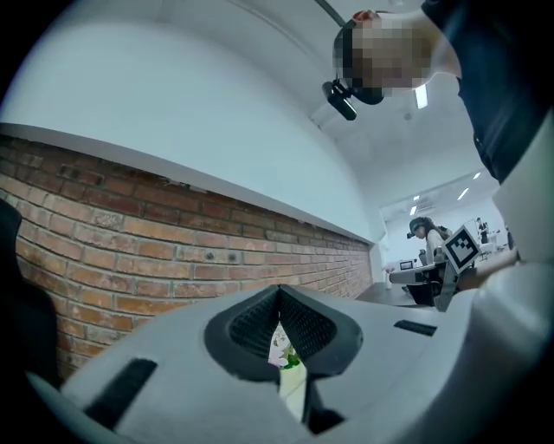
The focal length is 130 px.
Checking: how far is the surface at x=353, y=200 from my camera right now? Round it.
Approximately 1.5 m.
Distance, the surface at x=353, y=200 to the surface at x=359, y=258? Round it.
Approximately 0.8 m.
depth of the surface at x=216, y=256
Round it.
Approximately 0.4 m.
what is distance of the surface at x=337, y=170 to the camera
Round it.
Approximately 1.4 m.
Please tell me whether the surface at x=312, y=160 or the surface at x=277, y=312 is farther from the camera.
The surface at x=312, y=160.
Is the surface at x=304, y=119 less than 3 m out from the lens? Answer yes or no.
Yes.
How far is the surface at x=359, y=258 from me, looking through this camera? Round it.
Approximately 1.6 m.
How long would a straight line from the surface at x=337, y=170 to the surface at x=304, y=119 be? Round it.
Approximately 0.7 m.
